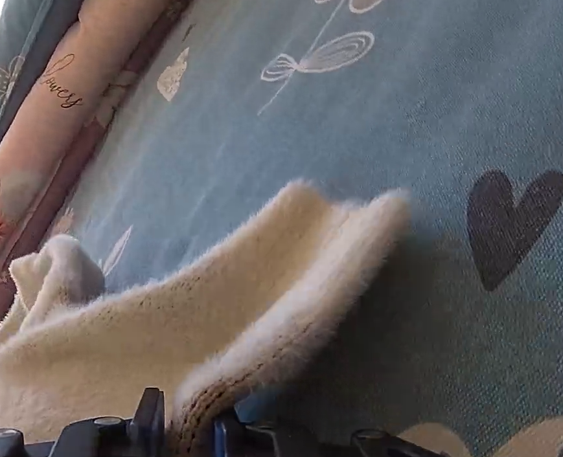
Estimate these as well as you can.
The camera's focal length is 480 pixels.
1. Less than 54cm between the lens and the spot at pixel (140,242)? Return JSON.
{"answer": true}
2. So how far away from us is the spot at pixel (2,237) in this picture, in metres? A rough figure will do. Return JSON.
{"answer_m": 0.88}
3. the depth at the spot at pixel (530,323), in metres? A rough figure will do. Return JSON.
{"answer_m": 0.13}
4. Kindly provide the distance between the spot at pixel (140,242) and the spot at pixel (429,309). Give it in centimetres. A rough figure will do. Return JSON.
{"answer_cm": 31}
